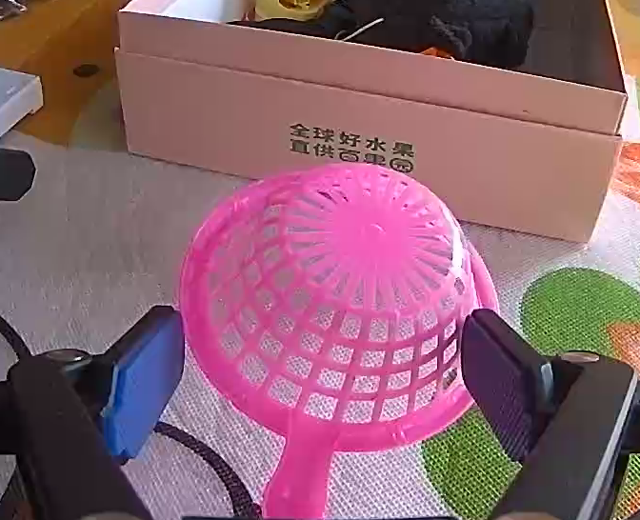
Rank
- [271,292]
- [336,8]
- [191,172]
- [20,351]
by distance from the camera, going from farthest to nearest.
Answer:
1. [336,8]
2. [191,172]
3. [20,351]
4. [271,292]

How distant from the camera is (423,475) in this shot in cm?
19.9

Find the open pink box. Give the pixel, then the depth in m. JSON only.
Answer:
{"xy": [366, 129], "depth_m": 0.258}

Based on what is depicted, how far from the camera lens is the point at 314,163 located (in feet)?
0.903

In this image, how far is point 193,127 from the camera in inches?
11.06

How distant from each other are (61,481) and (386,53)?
203 mm

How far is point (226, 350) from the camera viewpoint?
0.132m

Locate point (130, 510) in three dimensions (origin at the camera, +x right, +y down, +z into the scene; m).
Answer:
(-0.018, 0.025, 0.064)

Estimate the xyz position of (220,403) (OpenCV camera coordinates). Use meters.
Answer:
(-0.030, 0.045, 0.216)

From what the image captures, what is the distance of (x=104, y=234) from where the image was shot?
0.268 metres

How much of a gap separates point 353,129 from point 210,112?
0.058 meters

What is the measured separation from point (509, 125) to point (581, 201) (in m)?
0.043

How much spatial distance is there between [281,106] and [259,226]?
0.136 meters

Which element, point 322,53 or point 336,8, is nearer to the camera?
point 322,53

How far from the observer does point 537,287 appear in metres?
0.253

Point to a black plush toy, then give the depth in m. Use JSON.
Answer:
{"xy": [442, 2], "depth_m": 0.304}

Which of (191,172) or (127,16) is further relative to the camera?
(191,172)

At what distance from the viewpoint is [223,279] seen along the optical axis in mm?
136

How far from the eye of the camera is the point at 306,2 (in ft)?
1.205
